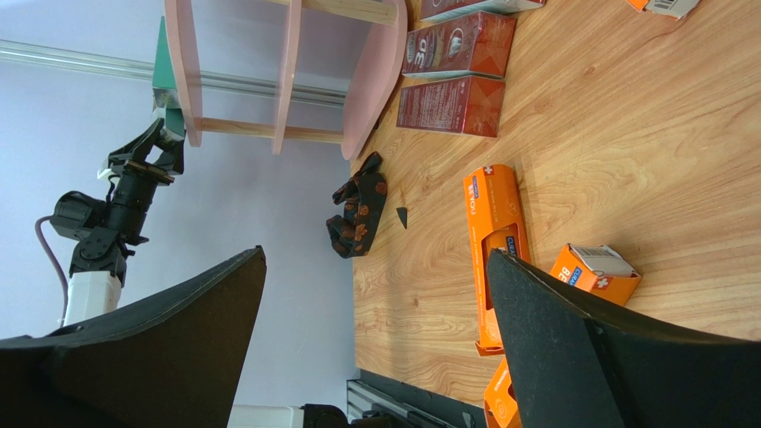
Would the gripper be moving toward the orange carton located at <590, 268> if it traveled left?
no
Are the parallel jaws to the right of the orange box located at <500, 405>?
no
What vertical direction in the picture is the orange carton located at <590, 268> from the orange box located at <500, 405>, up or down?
up
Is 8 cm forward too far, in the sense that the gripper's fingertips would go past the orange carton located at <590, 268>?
yes
